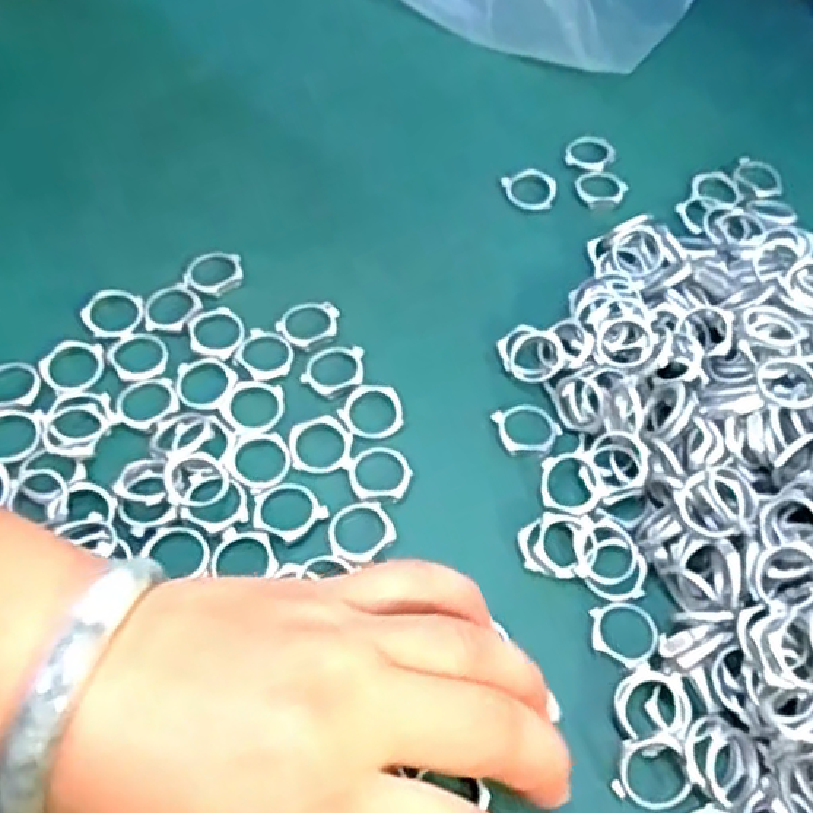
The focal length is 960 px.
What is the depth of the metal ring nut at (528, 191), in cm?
41.4
